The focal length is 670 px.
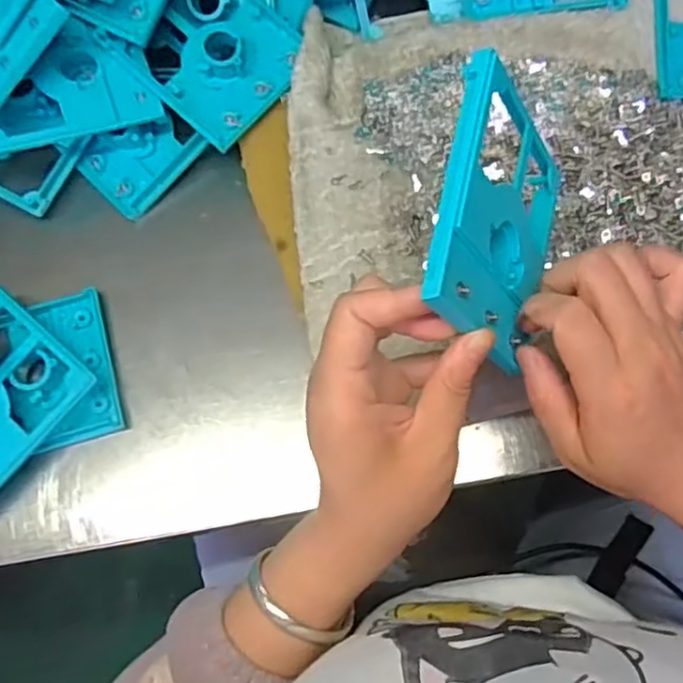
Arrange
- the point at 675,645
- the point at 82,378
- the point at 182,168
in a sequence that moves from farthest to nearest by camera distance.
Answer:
the point at 182,168, the point at 82,378, the point at 675,645

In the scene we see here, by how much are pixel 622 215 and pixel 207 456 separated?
0.32 meters

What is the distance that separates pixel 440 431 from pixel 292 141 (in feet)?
0.85

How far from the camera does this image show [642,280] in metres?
0.29

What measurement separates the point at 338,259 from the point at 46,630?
104.7cm

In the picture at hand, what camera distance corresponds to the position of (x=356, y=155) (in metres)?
0.46

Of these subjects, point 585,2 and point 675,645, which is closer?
point 675,645

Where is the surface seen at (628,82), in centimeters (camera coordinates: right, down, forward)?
(19.9, -18.0, 45.2)

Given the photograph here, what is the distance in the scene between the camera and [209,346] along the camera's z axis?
0.47m

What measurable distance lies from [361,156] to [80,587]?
1027mm

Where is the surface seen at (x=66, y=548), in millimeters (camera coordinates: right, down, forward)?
(-168, 130, 443)

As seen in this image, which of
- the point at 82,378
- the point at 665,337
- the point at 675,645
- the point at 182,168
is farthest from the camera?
the point at 182,168

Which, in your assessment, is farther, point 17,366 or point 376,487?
point 17,366

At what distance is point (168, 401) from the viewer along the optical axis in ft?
1.51

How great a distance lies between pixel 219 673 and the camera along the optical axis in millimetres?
305

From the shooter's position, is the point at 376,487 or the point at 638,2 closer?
the point at 376,487

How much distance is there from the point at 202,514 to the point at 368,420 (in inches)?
8.47

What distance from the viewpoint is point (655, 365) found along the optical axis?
0.28 metres

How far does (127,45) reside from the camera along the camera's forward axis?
0.48m

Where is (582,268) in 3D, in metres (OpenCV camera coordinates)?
(0.107, -0.032, 0.287)

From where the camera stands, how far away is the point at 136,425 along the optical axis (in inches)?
18.07

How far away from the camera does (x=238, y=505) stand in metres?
0.44

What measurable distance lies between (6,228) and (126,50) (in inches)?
5.83
